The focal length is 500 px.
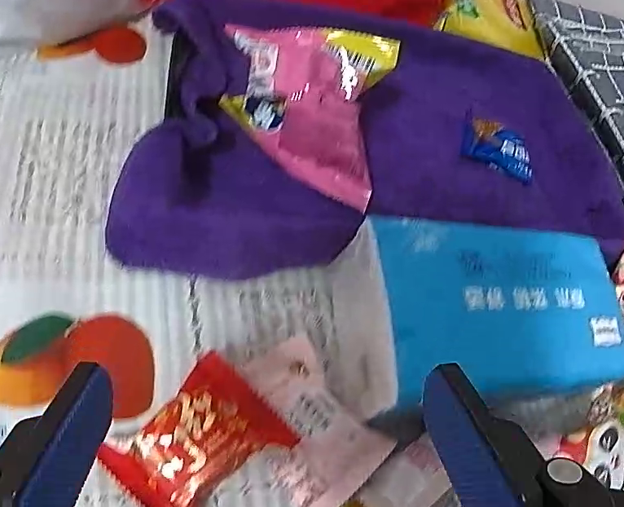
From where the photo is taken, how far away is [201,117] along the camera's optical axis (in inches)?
10.56

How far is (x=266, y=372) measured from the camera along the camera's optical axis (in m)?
0.22

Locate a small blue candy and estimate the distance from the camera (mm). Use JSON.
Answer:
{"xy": [499, 150], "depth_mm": 349}

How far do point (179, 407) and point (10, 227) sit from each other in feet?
0.45

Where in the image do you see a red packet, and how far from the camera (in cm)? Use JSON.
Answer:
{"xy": [195, 443], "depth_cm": 18.6}

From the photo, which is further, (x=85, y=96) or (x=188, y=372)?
(x=85, y=96)

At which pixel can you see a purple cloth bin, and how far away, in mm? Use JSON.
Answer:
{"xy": [424, 154], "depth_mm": 340}

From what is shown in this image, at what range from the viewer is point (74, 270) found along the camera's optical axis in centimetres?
23.2

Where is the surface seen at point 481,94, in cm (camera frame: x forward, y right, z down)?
(39.6, 14.7, -13.3)

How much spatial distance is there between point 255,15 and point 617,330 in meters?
0.32

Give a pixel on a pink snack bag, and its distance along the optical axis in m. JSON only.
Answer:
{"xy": [318, 112], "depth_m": 0.262}

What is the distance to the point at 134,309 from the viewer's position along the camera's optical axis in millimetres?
232

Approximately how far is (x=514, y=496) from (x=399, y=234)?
0.527 ft

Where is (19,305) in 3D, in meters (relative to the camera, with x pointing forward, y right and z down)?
(0.213, -0.142, 0.026)

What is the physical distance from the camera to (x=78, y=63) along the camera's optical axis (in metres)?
0.30

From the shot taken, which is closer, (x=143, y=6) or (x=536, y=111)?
(x=143, y=6)

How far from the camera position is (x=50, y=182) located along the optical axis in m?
0.25

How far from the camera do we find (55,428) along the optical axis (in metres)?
0.08

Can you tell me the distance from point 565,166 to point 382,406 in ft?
0.93

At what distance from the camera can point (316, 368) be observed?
224mm

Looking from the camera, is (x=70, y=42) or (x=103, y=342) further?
(x=70, y=42)

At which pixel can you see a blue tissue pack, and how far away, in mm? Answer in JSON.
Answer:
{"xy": [497, 309], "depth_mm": 215}
